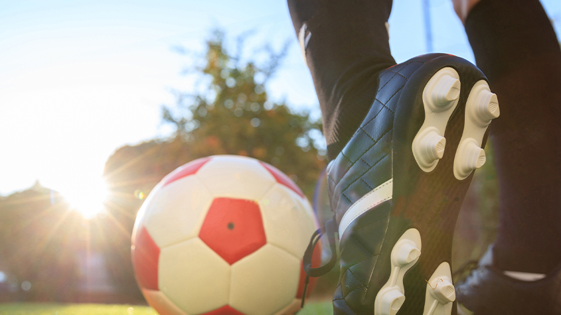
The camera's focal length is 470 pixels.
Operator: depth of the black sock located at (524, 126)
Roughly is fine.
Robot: 51 cm
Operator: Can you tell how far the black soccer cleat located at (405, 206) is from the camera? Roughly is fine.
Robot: 35 cm
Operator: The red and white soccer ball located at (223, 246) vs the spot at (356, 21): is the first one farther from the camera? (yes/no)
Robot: yes
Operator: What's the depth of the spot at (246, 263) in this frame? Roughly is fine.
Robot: 59 cm
